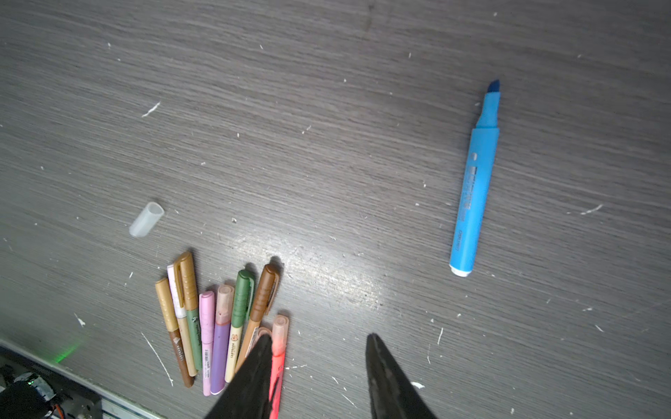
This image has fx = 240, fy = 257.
From the viewpoint of this photo, point (417, 141) is 17 cm away.
Of point (185, 189) and point (528, 19), the shallower in depth is point (528, 19).
From the viewpoint of this photo, point (398, 376) is 7 cm away.
The distance between the lens and point (156, 373) is 31 cm.
In this photo, of point (586, 186) and point (96, 31), the more distant one is point (96, 31).
In the real scene, point (185, 189) and point (398, 376) are separated by 23 cm, point to point.
The 3D distance between point (586, 186) and point (96, 31) comes to 40 cm.
